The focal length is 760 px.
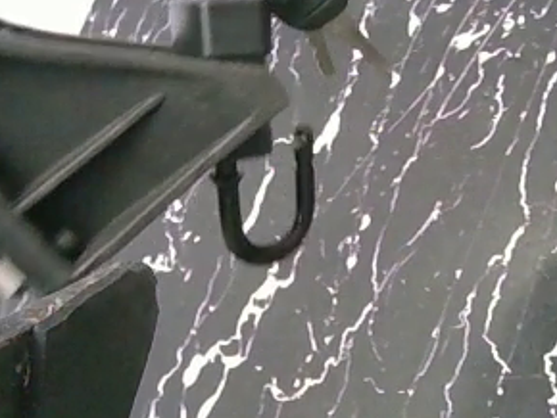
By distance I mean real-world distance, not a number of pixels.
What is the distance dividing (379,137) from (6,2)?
17.68 inches

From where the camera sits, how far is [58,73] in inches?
8.02

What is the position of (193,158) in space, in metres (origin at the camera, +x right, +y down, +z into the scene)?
(-0.023, -0.014, 0.218)

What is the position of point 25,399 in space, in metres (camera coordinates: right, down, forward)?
(-0.032, 0.024, 0.103)

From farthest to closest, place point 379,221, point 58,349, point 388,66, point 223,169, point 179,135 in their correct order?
point 388,66 > point 379,221 > point 223,169 > point 179,135 > point 58,349

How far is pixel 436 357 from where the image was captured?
34.1 cm

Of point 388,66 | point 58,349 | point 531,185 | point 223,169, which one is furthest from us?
point 388,66

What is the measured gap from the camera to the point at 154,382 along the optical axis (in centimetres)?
49.0

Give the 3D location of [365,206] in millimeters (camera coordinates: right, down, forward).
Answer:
(47, -2, 402)

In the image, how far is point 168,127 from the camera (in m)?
0.214

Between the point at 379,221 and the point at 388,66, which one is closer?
the point at 379,221

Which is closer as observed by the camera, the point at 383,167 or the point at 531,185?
the point at 531,185

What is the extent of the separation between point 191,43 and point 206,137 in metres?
0.027

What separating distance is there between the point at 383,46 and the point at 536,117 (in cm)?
12.1

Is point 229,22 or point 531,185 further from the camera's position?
point 531,185

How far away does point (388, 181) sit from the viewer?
395mm

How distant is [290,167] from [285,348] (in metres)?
0.108

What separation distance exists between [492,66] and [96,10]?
462 millimetres

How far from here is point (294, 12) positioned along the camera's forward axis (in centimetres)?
24.0

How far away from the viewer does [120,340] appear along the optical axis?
135 mm

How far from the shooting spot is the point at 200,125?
0.217 m

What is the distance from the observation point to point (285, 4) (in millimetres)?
239

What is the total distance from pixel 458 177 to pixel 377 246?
56 millimetres
